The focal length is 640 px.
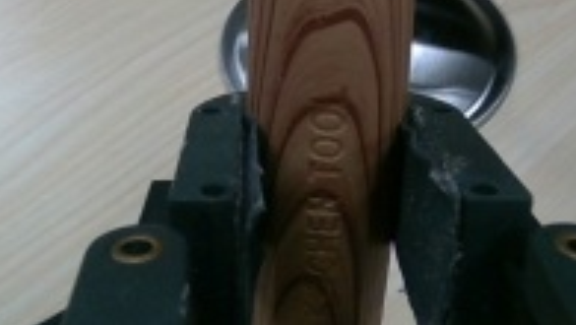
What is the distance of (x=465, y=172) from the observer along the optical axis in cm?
8.3

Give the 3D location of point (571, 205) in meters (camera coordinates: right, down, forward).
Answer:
(0.117, 0.017, 0.271)

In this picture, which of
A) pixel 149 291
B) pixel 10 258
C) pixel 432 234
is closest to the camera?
pixel 149 291

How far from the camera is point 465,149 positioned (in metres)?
0.09

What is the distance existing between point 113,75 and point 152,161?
0.06 meters

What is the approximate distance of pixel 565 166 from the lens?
0.925 ft

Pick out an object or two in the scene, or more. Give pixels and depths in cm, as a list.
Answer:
- wooden handle (332, 113): 9.3 cm

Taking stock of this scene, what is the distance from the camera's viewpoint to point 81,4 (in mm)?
359

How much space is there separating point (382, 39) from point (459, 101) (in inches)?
8.85

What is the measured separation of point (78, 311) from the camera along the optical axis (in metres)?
0.06

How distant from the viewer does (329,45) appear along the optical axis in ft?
0.29

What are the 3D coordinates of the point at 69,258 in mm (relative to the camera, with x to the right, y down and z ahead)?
(-91, 39, 268)

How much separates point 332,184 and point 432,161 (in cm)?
1.6

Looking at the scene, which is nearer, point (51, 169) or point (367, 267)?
point (367, 267)

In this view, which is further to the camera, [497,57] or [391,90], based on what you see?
[497,57]

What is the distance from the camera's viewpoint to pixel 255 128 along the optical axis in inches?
3.80

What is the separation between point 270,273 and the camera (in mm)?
104
